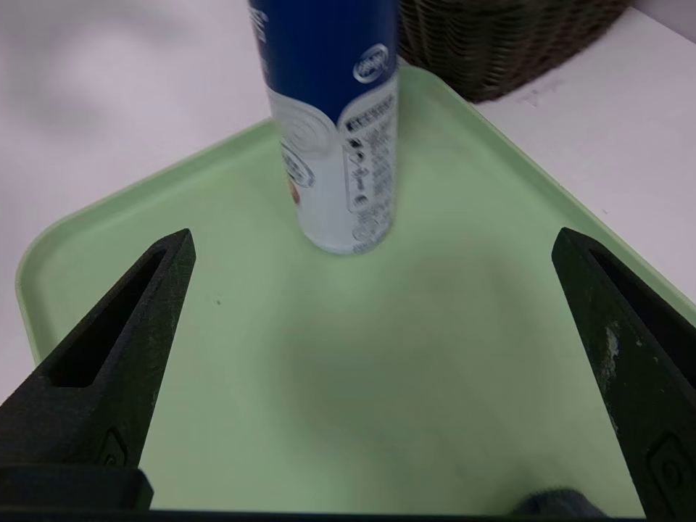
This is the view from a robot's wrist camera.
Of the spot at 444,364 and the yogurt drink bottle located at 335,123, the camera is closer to the yogurt drink bottle located at 335,123.
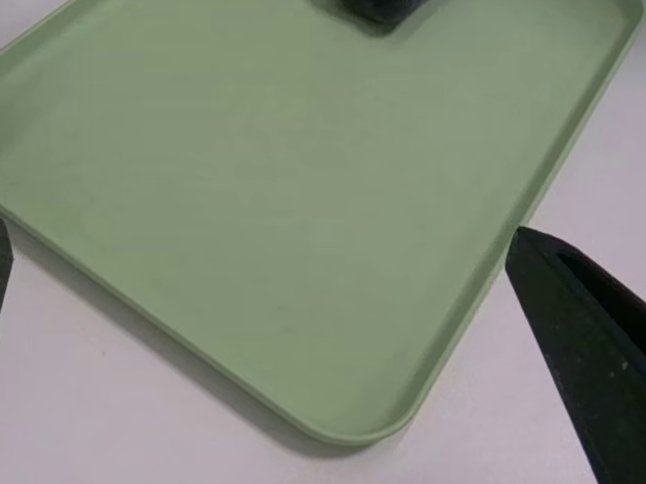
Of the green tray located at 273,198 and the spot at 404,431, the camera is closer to the spot at 404,431.
